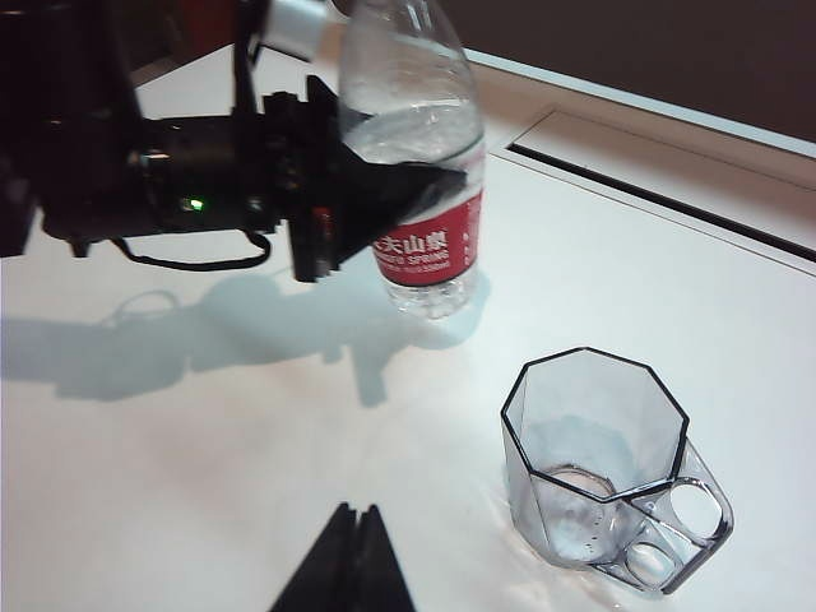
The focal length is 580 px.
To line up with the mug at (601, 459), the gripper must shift right.
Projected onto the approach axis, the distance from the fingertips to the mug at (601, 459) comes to 18.6 centimetres.
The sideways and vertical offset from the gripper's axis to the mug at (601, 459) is 11.5 centimetres to the right and 17.7 centimetres down.
